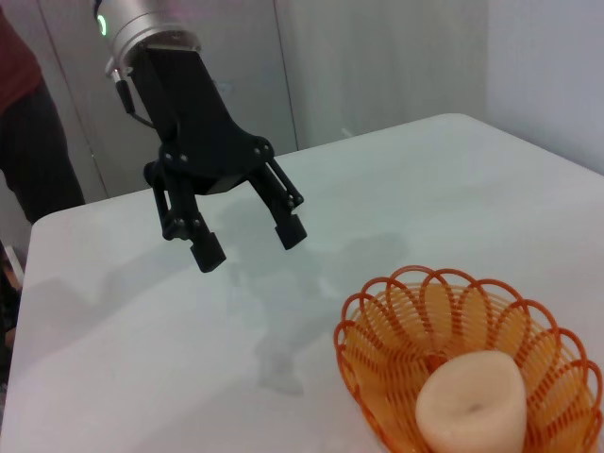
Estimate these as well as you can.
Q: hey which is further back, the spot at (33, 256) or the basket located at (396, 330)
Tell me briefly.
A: Probably the spot at (33, 256).
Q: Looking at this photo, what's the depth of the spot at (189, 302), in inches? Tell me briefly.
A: 21 inches.
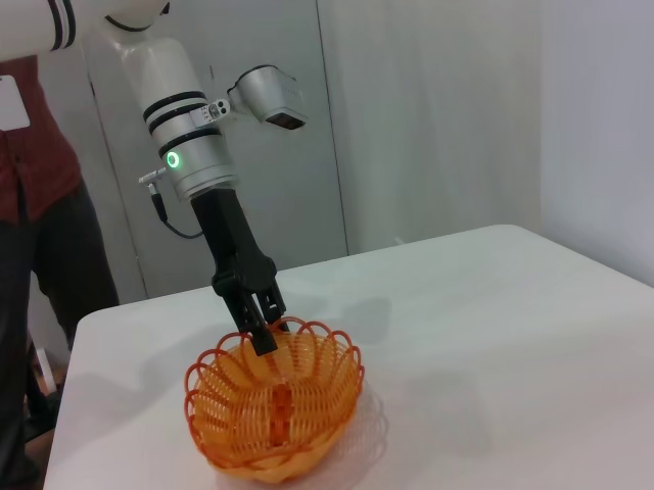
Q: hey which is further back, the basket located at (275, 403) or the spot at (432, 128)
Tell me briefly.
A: Probably the spot at (432, 128).
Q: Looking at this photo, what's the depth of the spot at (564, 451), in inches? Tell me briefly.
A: 18 inches.
